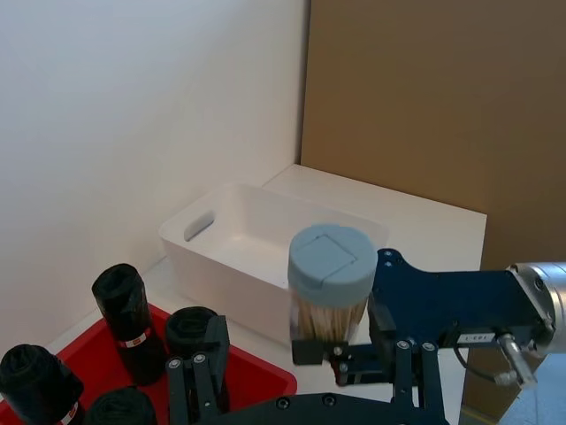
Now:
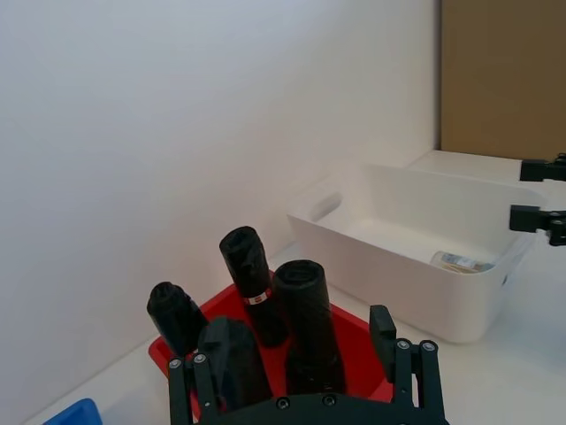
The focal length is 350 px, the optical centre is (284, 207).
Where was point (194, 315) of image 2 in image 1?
[64, 381]
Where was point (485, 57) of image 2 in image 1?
[341, 91]
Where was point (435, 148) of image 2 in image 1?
[295, 162]
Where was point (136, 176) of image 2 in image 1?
out of view
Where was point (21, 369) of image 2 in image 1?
out of view
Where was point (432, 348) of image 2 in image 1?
on the gripper
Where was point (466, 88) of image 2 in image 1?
[325, 114]
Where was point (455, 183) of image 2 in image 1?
[320, 210]
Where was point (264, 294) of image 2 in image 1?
[144, 335]
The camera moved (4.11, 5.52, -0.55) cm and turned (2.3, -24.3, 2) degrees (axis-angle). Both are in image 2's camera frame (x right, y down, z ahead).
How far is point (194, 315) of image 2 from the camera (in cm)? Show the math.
Match in image 1: (64, 381)
Lens distortion: small
Corrected for the turn = (64, 381) rotated by (-2.3, 24.3, -2) degrees = (239, 376)
Parallax in y = 376 − 315 = 61 px
Pixels from centre = 376 − 207 = 169 px
Depth = (focal length × move down − pixels from centre × move ahead) ÷ parallax = (350 × 5.52 − 169 × (-0.55)) ÷ 61 = (1932 − (-92.95)) ÷ 61 = 2024.95 ÷ 61 = 33.2 cm
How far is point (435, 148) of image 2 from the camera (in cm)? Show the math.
Match in image 1: (295, 162)
Lens distortion: small
Corrected for the turn = (295, 162) rotated by (-2.3, 24.3, -2) degrees = (453, 169)
Parallax in y = 169 − 148 = 21 px
Pixels from centre = 169 − 207 = -38 px
Depth = (focal length × move down − pixels from centre × move ahead) ÷ parallax = (350 × 5.52 − (-38) × (-0.55)) ÷ 21 = (1932 − 20.9) ÷ 21 = 1911.1 ÷ 21 = 91.0 cm
